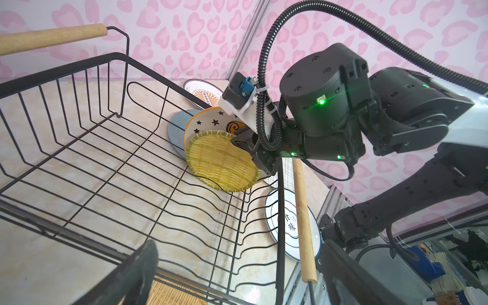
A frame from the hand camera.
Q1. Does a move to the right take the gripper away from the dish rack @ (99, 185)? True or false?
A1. True.

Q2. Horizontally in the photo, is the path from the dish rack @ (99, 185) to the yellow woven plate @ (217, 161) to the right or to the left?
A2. Right.

